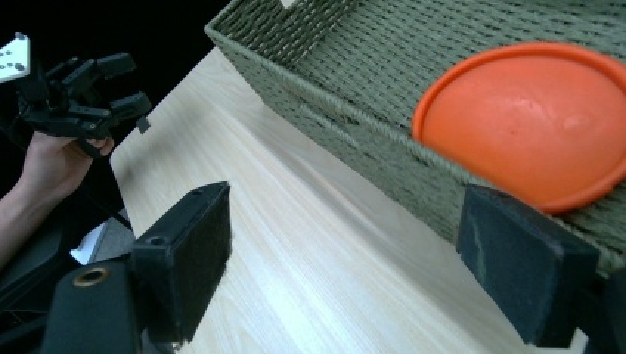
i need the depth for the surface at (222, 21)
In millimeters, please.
The camera is 346 mm from the surface at (222, 21).
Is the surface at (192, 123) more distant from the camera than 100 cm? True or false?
false
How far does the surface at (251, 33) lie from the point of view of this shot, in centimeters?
36.7 cm from the camera.
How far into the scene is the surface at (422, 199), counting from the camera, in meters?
Approximately 0.205 m.
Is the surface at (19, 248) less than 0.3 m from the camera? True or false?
false
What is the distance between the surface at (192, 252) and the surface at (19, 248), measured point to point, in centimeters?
roughly 53.3 cm
